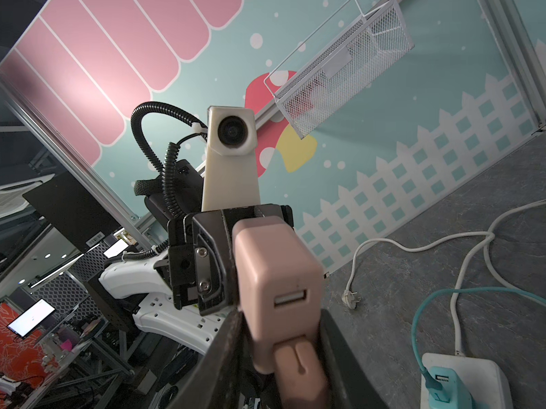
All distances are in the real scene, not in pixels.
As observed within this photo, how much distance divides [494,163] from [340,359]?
68.2 centimetres

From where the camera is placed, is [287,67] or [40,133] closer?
[287,67]

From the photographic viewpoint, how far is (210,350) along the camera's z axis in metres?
0.069

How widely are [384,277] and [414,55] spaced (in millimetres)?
487

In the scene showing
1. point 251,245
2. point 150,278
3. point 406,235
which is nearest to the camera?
point 251,245

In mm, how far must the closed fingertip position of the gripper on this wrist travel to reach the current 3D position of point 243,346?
20

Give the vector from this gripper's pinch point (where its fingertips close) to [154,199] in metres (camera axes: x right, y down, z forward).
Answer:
(-0.122, -0.052, 0.140)

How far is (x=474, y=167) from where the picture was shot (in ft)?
1.918

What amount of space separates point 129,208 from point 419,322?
2.477 ft

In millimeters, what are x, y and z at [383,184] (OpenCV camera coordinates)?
(303, -52, 616)

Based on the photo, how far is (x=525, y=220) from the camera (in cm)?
36.8

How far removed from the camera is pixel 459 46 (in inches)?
19.88

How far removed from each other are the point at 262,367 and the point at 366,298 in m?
0.461

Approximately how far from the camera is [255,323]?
7.5 cm

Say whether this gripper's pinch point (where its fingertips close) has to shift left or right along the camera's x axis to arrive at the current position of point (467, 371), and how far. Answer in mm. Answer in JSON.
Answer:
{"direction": "right", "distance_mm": 221}

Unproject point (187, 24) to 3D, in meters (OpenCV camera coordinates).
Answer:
(-0.204, -0.404, 0.539)

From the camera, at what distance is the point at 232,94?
0.578m

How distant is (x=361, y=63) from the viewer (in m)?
0.401

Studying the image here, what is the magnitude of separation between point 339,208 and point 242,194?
0.500 m

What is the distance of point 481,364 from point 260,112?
0.560 metres

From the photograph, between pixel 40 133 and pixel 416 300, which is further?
pixel 40 133

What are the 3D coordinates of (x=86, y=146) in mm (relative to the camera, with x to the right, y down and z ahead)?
(-515, -153, 648)

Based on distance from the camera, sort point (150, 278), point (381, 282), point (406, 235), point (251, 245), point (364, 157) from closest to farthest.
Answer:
1. point (251, 245)
2. point (150, 278)
3. point (381, 282)
4. point (406, 235)
5. point (364, 157)

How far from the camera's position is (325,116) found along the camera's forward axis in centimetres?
44.2

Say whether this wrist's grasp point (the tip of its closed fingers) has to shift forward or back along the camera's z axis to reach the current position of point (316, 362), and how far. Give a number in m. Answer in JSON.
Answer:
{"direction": "back", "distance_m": 0.025}

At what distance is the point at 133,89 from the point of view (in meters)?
0.592

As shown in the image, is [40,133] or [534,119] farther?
[40,133]
